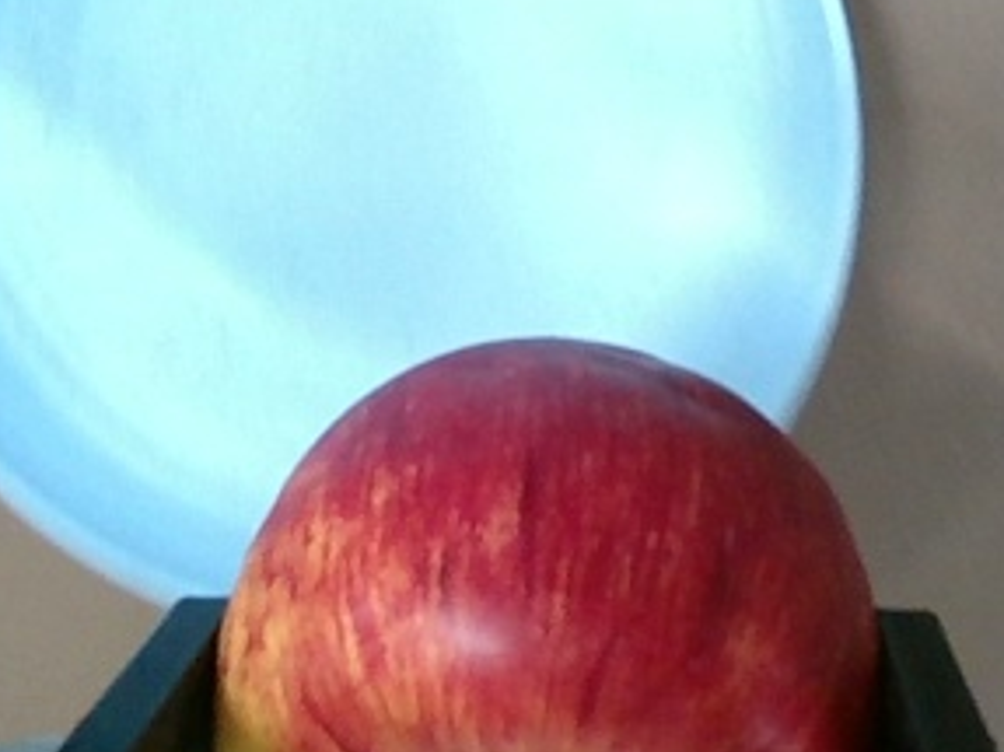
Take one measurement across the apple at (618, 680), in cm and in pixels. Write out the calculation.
Physical size ≈ 6.5 cm
Endpoints: (222, 680), (876, 680)
Size in pixels = 876 - 222 = 654 px
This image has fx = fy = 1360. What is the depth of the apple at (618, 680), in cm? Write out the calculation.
Distance = focal length * physical size / size in pixels = 1360 * 6.5 / 654 = 13.5 cm
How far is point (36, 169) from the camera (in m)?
0.27
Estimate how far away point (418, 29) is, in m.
0.25
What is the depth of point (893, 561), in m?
0.27
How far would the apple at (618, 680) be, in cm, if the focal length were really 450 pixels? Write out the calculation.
Distance = focal length * physical size / size in pixels = 450 * 6.5 / 654 = 4.5 cm
